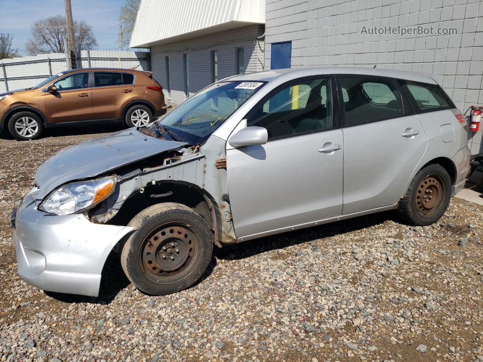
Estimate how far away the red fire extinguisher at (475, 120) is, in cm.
597.3
